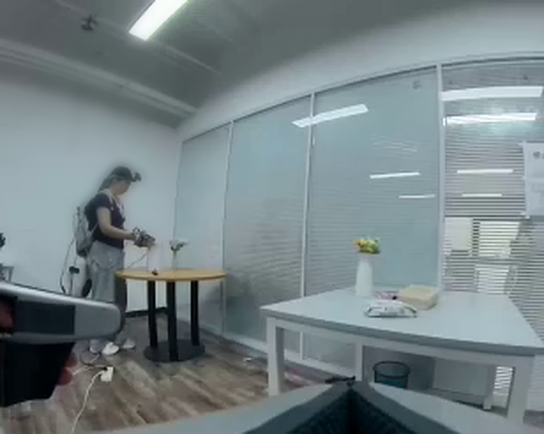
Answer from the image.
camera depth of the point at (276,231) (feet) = 8.1
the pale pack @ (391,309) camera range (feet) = 2.8
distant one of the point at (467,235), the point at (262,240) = point at (262,240)
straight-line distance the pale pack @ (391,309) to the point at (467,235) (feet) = 3.2
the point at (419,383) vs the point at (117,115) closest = point at (419,383)
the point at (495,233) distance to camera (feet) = 4.1
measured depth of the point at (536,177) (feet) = 3.6
